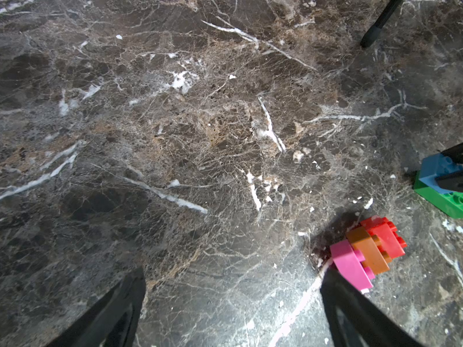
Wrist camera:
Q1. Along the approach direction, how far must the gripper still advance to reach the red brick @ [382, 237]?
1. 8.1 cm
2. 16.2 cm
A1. 1.

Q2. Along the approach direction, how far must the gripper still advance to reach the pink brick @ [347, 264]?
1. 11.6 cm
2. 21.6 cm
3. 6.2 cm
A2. 3.

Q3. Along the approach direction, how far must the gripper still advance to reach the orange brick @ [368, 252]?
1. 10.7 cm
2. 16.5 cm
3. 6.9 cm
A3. 3.

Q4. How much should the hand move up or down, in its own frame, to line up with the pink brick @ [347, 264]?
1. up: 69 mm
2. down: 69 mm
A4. 2.

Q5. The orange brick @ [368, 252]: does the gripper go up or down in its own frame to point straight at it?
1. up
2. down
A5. 2.

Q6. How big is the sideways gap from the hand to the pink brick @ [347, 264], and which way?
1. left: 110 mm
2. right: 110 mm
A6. 2.

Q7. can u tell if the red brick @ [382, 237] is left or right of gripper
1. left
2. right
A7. 2.

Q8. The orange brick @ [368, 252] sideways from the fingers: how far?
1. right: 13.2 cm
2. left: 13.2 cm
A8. 1.

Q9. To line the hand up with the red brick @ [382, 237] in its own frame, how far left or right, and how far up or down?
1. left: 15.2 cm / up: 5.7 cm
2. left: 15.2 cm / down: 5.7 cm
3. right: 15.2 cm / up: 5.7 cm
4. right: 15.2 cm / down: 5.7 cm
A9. 4.

